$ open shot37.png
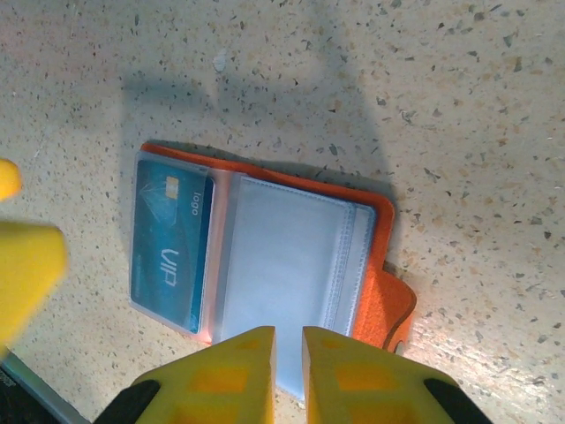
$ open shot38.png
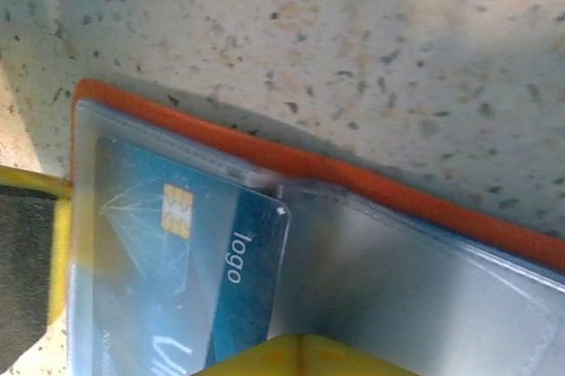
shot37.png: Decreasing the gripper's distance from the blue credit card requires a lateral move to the left.
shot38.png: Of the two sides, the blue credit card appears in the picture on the left.
